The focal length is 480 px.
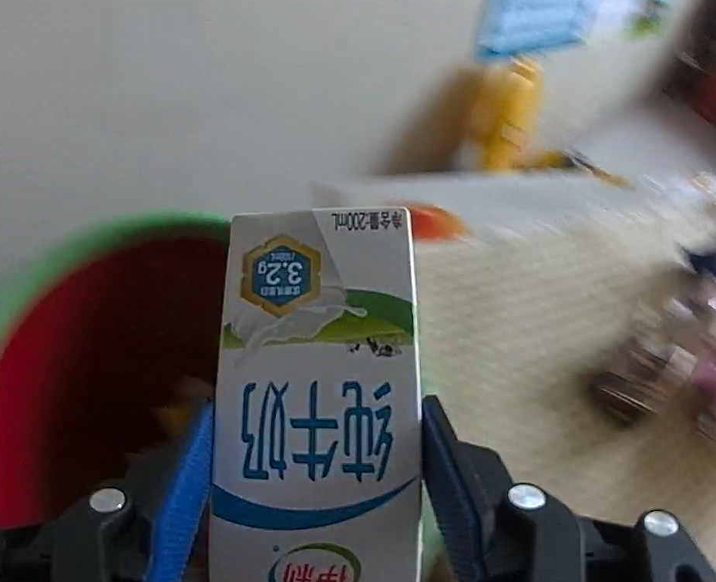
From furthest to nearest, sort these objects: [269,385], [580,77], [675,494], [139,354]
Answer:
1. [580,77]
2. [139,354]
3. [675,494]
4. [269,385]

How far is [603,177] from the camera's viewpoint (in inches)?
16.11

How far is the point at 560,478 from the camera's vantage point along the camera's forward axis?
0.745ft

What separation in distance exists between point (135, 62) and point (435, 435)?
343 mm

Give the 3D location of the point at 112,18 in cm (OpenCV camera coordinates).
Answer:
(-17.0, -19.5, 26.4)

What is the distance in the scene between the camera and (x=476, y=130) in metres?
0.736

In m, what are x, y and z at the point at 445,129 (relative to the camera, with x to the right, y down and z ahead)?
(0.138, -0.250, 0.700)

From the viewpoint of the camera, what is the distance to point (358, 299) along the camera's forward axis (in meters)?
0.120

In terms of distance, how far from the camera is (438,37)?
53.0cm

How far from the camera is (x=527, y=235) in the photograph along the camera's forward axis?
0.336m

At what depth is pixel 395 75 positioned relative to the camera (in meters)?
0.531

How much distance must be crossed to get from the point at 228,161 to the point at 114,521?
1.407ft

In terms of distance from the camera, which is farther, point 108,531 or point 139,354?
point 139,354

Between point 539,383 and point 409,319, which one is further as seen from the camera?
point 539,383

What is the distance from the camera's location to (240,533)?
99 mm

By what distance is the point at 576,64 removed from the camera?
88.9cm

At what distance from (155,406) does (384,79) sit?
1.418 feet

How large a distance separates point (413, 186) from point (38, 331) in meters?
0.275

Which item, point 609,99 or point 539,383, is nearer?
point 539,383

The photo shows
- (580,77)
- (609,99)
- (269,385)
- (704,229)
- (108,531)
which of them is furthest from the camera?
(609,99)

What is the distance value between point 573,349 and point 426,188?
16.0 centimetres

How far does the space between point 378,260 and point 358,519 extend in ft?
0.214

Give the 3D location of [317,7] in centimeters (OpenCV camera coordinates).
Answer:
(-3.3, -26.3, 38.4)
